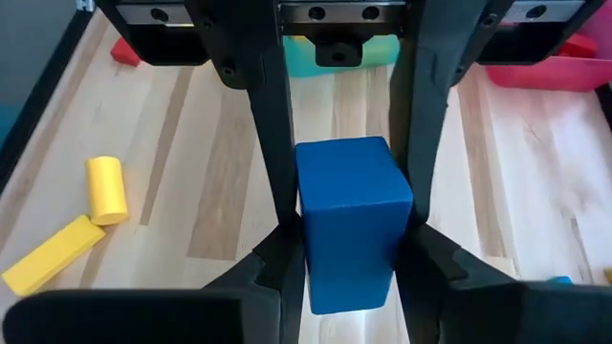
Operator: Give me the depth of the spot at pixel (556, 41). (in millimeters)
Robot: ~128 mm
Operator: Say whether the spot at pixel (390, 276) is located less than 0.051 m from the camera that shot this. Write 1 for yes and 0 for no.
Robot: 0
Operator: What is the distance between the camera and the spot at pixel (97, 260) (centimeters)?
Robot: ~28.5 cm
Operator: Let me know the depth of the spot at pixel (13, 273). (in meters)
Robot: ~0.259 m
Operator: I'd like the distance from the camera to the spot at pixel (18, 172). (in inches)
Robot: ~12.1 in
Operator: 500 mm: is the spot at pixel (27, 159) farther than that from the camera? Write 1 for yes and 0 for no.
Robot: 0
